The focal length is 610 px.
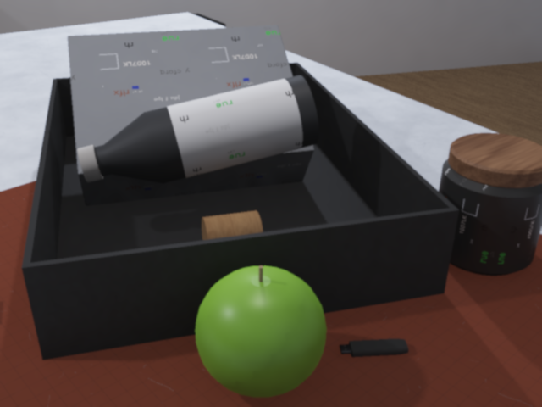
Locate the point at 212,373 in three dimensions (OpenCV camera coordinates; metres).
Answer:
(-0.035, 0.102, 0.364)

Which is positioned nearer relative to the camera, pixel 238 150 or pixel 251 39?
pixel 238 150

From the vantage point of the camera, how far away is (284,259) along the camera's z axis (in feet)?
1.387

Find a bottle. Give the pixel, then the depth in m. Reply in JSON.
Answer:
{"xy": [208, 134], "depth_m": 0.504}

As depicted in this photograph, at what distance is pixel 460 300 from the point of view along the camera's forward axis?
18.53 inches

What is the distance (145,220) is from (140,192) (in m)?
0.035

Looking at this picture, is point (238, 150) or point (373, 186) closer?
point (238, 150)

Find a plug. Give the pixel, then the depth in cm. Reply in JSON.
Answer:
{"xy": [375, 348], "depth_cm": 41.4}

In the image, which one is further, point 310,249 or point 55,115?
point 55,115

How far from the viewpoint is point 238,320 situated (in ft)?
1.135

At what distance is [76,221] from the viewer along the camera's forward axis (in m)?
0.566

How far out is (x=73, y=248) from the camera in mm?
526

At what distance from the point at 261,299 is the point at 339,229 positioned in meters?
0.097

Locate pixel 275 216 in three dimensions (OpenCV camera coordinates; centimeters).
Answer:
(0.4, 1.2, 57.7)

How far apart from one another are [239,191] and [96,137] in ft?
0.493

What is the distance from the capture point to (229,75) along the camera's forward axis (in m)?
0.621

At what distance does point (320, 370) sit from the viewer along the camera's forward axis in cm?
40.3

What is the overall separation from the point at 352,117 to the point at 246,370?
33.4 cm

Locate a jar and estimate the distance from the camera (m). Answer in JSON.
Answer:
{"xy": [494, 202], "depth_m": 0.463}

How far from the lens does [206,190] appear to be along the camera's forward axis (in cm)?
61.5
